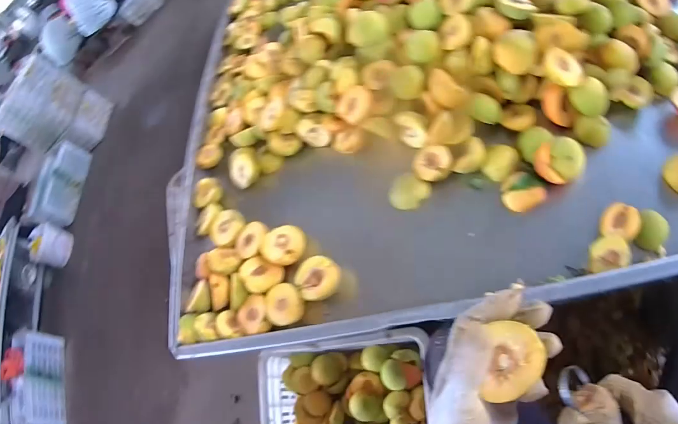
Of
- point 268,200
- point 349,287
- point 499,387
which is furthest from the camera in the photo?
point 268,200

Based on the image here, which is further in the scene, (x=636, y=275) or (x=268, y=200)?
(x=268, y=200)

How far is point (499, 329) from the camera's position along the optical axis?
256 mm

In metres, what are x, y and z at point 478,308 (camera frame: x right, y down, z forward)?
(0.108, 0.074, 0.283)

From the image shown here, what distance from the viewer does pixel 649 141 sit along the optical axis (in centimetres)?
42.6

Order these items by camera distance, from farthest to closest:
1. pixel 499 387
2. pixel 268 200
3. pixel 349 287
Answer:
pixel 268 200 → pixel 349 287 → pixel 499 387

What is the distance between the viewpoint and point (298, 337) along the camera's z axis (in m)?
0.532

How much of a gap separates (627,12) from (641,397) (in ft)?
1.904

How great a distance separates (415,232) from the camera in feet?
1.867

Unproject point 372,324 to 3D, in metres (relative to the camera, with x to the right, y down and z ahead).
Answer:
(0.041, 0.143, 0.482)

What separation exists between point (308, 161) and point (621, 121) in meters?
0.541

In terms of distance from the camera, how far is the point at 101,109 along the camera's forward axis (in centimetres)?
236.3

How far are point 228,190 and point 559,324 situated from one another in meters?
0.736

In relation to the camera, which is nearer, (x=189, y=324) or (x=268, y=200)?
(x=189, y=324)

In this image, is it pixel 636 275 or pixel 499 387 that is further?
pixel 636 275

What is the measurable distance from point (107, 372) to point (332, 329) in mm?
1494

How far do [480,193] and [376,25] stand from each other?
33.0 cm

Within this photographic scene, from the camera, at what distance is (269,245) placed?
624 mm

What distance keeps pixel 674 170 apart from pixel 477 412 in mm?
448

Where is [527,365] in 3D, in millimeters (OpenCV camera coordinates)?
(135, 109, 243)

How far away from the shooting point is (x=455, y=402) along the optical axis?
23.6 cm

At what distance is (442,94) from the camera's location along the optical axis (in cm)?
54.2

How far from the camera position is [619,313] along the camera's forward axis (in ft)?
2.025
